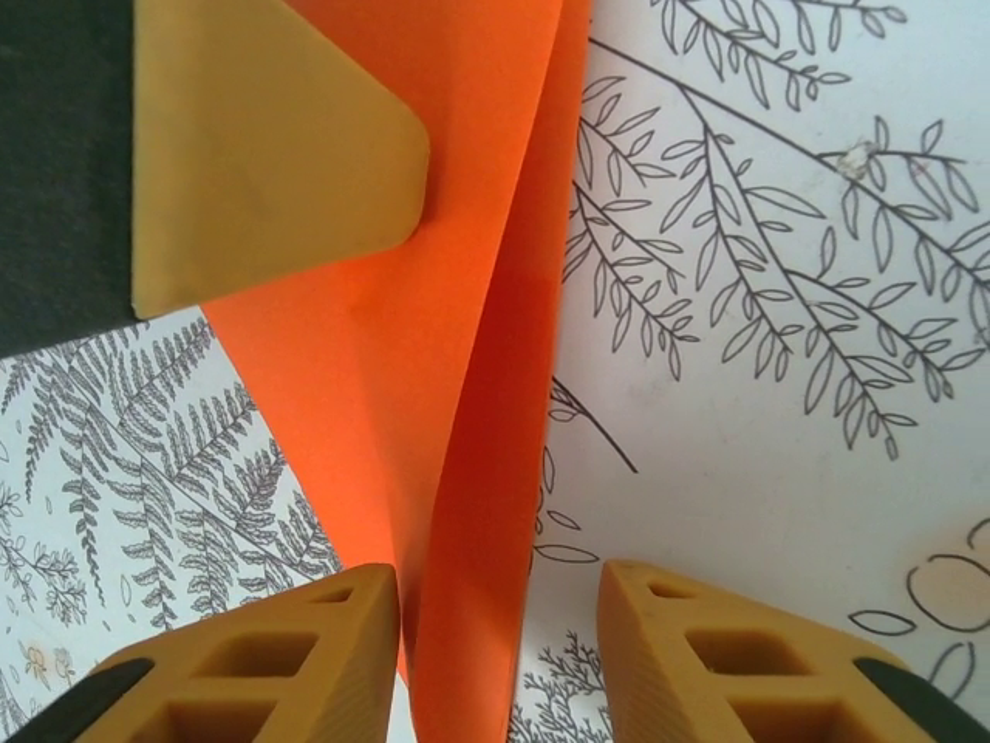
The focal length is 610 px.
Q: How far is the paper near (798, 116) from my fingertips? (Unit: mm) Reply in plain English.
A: My estimate: 78 mm.
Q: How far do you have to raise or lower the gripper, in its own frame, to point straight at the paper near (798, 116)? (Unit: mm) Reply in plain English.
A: Go 67 mm up.
